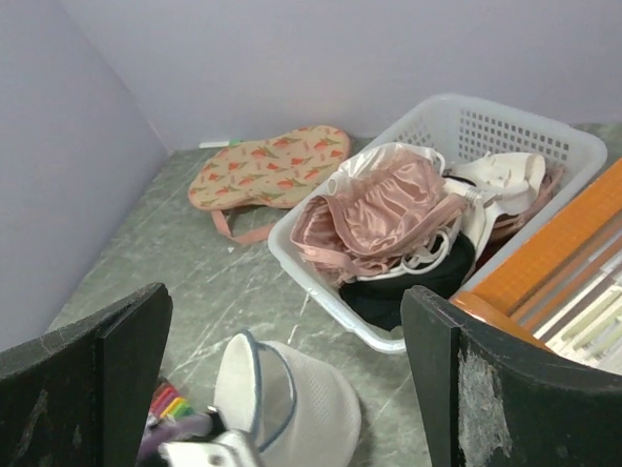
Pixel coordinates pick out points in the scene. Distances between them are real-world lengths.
- straight-line distance the point at (52, 163) to the point at (395, 226): 67.1 cm.
- straight-line distance the point at (484, 250) to the point at (7, 412): 52.4 cm.
- straight-line distance the point at (82, 339) to the point at (616, 138): 73.1 cm.
- camera range to the point at (52, 163): 85.2 cm.
